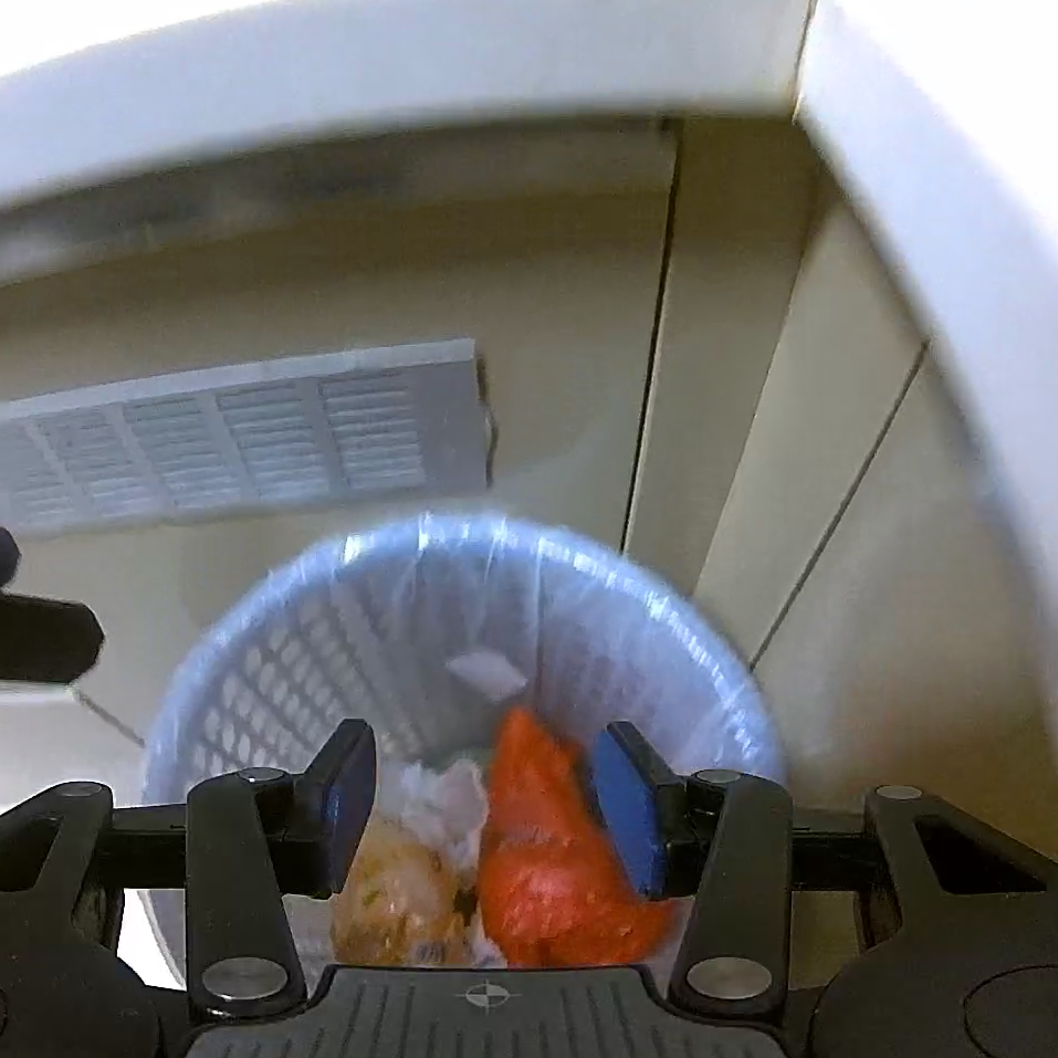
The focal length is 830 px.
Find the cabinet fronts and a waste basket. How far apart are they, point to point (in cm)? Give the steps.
Cabinet fronts: at (710, 331), depth ≈ 26.1 cm
Waste basket: at (268, 662), depth ≈ 34.6 cm
Offset across the image ≈ 20.8 cm
Depth offset = 34.6 − 26.1 = 8.5 cm
Total distance = √(offset across the image² + depth offset²) = √(20.8² + 8.5²) = 22.5 cm
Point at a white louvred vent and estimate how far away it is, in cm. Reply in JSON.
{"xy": [223, 441], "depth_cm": 29.9}
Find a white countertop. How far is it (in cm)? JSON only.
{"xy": [378, 43], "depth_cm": 15.0}
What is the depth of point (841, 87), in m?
0.134
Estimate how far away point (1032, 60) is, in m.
0.109
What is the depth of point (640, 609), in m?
0.325
